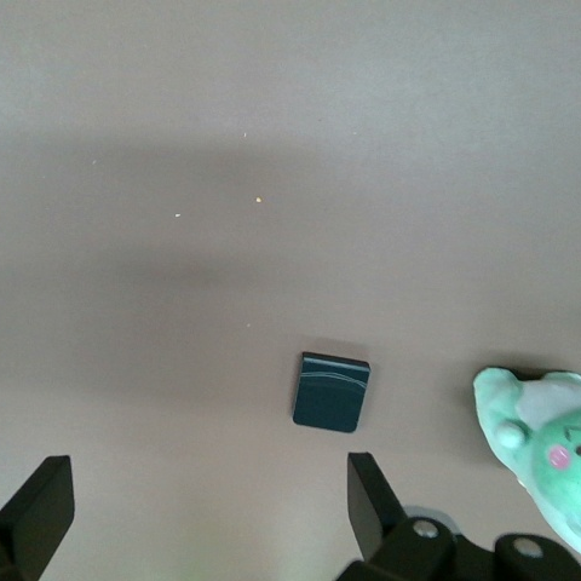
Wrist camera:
- Determine the physical width of the phone near [331, 391]. Use inches.
- approx. 2.9 inches
- Calculate the distance from the phone near [331, 391] to the toy near [559, 449]. Use inches.
- approx. 8.3 inches
- Does the toy near [559, 449] or the phone near [331, 391] sit farther from the camera?
- the phone
